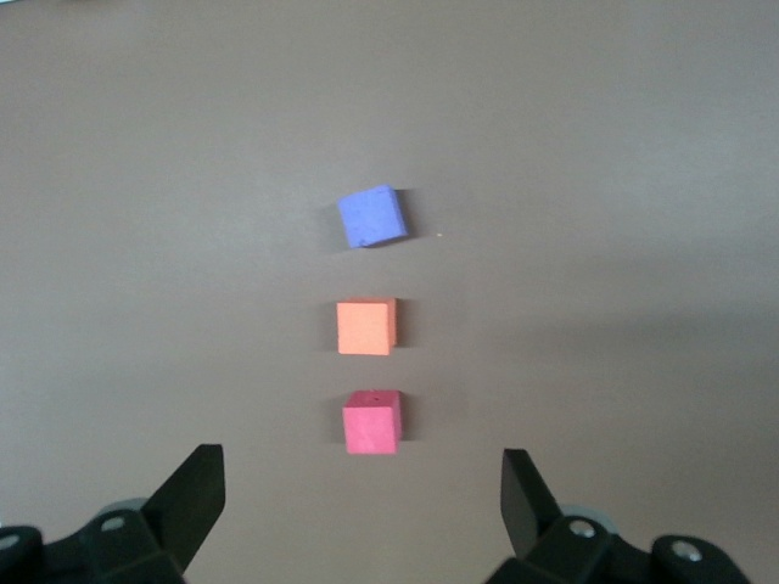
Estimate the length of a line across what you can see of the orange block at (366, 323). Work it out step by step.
Actual size ≈ 6.5 cm
Edge pixels: (366, 298), (366, 354)
Apparent size = 354 − 298 = 56 px
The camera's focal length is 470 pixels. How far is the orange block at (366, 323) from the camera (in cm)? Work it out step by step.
Depth = focal length × actual size ÷ apparent size = 470 × 6.5 ÷ 56 = 54.6 cm
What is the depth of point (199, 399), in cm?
65.4
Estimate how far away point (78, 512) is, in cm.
70.4
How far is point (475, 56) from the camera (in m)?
0.548
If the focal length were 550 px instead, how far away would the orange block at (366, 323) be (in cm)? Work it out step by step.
Depth = focal length × actual size ÷ apparent size = 550 × 6.5 ÷ 56 = 63.8 cm
